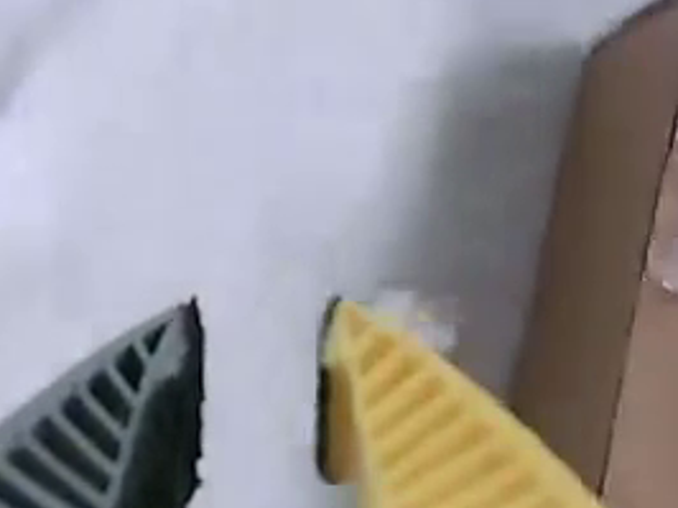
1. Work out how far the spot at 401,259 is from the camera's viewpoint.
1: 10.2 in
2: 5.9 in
1
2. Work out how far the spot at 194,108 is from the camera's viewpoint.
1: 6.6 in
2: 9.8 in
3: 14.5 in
2
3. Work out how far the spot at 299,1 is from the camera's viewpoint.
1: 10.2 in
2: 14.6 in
1
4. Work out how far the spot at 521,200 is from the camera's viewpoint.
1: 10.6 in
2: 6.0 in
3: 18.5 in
1
